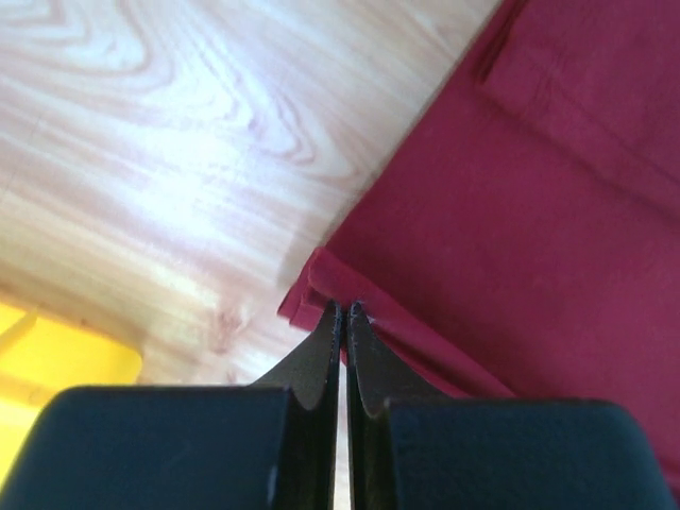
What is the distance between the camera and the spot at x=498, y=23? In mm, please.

It's roughly 152 millimetres from the lens.

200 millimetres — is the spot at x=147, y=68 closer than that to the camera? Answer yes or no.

yes

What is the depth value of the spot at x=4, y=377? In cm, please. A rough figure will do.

I'd say 15 centimetres.

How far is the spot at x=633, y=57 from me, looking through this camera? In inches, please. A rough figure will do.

6 inches from the camera.

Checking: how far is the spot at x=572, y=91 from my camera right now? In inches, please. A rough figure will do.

Its depth is about 6 inches.

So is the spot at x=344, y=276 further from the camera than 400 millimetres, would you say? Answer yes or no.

no

